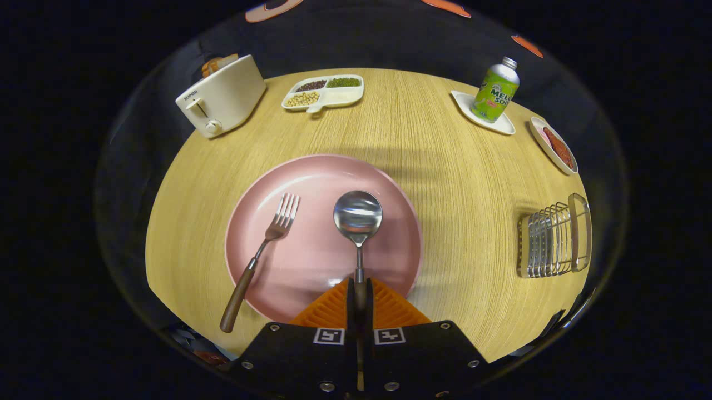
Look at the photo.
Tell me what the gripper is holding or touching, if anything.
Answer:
The gripper is holding a metal spoon.
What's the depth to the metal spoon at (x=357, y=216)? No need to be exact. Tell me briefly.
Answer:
The scene depth at the metal spoon at (x=357, y=216) is 16cm.
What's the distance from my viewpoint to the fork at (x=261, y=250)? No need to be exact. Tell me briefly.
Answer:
The fork at (x=261, y=250) sits 17cm from the camera.
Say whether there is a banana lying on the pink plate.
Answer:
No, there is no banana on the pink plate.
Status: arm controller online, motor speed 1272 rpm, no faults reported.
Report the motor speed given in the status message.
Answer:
1272 rpm
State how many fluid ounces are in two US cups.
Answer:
Two US cups contain 16 US fluid ounces.
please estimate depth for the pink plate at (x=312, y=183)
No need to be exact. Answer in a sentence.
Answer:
The pink plate at (x=312, y=183) appears at a camera distance of 21cm.
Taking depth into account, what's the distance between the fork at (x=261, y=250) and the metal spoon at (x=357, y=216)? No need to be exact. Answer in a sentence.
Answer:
The 3D distance between the fork at (x=261, y=250) and the metal spoon at (x=357, y=216) comes to 11cm.
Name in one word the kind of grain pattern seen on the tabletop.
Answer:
Woodgrain
